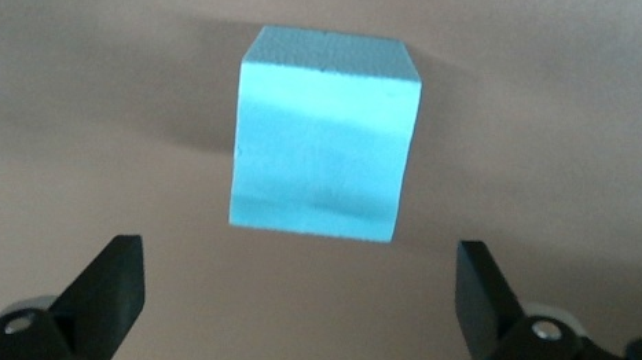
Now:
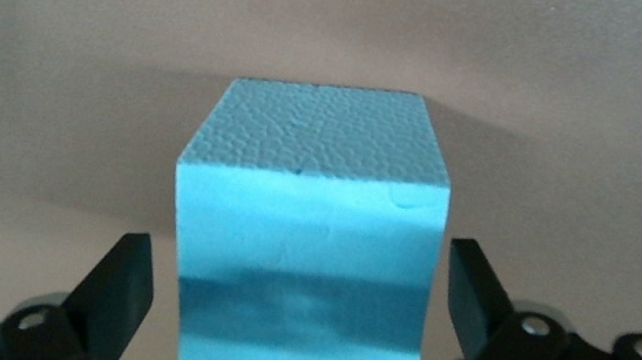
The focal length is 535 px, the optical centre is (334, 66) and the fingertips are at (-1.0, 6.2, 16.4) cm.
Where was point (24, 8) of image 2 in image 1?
out of view
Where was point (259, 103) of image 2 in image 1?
[286, 38]
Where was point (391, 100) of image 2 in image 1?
[380, 42]
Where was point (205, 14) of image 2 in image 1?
out of view
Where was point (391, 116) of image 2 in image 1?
[380, 49]
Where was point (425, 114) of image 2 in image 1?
[405, 51]
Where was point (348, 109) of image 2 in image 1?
[350, 44]
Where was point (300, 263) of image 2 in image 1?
[319, 134]
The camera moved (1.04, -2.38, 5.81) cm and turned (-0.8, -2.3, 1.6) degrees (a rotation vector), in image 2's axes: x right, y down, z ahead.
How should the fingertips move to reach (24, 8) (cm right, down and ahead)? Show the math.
In image 1: out of view, so can't triangulate
Depth: about 16.6 cm
Right of the camera = (x - centre x) * depth / focal length = (24 - 334) * 16.6 / 535 = -9.6 cm
Down from the camera = (y - centre y) * depth / focal length = (8 - 66) * 16.6 / 535 = -1.8 cm
Offset = (right, down, depth) - fingertips = (-9.6, -1.8, 16.6) - (-1.0, 6.2, 16.4) = (-8.6, -8.0, 0.2) cm
Between the fingers? no
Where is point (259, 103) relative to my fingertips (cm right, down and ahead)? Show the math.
In image 1: (286, 38)
Lens distortion: small
With the camera's turn undone = (286, 38) rotated by (0.8, 2.3, -1.6) degrees = (307, 32)
Parallax in y = 32 - 103 = -71 px
Pixels from centre = 32 - 66 = -34 px
Depth = (focal length * move down - pixels from centre * move ahead) / parallax = (535 * (-2.38) - (-34) * 5.81) / (-71) = (-1273.3 - (-197.54)) / (-71) = -1075.76 / (-71) = 15.2 cm
Right of the camera = (x - centre x) * depth / focal length = (259 - 334) * 15.2 / 535 = -2.1 cm
Down from the camera = (y - centre y) * depth / focal length = (103 - 66) * 15.2 / 535 = 1.1 cm
Offset = (right, down, depth) - fingertips = (-2.1, 1.1, 15.2) - (-1.0, 6.2, 16.4) = (-1.1, -5.1, -1.2) cm
Between the fingers? no
